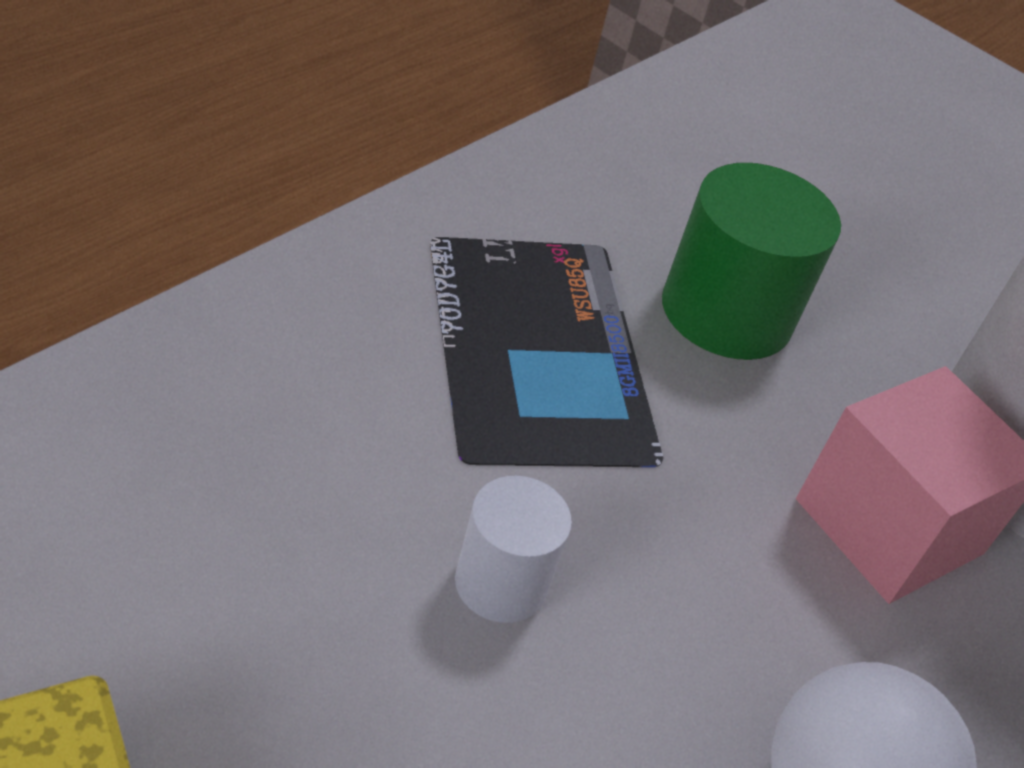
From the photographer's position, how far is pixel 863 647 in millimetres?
300

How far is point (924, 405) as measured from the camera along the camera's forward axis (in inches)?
12.16

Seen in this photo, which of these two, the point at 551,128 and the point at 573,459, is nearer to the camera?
the point at 573,459

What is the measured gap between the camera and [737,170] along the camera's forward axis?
35.7 cm

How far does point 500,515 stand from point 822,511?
0.307 feet

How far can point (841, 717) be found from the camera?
24.3 cm

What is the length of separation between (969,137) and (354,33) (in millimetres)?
1739

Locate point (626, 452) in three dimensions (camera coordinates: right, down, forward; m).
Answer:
(0.030, 0.018, 0.328)

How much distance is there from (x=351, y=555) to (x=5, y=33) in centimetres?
186.2

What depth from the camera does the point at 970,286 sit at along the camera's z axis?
0.405 meters

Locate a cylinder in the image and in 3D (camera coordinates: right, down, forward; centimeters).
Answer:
(512, 548), at (0.0, 3.5, 26.9)

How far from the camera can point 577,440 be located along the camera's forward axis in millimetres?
328

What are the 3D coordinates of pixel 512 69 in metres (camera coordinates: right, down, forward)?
(0.001, -0.519, 2.094)

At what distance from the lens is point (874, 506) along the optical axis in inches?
12.00

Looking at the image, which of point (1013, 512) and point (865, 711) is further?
point (1013, 512)

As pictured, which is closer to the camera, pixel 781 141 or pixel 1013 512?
pixel 1013 512

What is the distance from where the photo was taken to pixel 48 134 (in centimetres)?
176.7

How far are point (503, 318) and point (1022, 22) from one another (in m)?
2.528
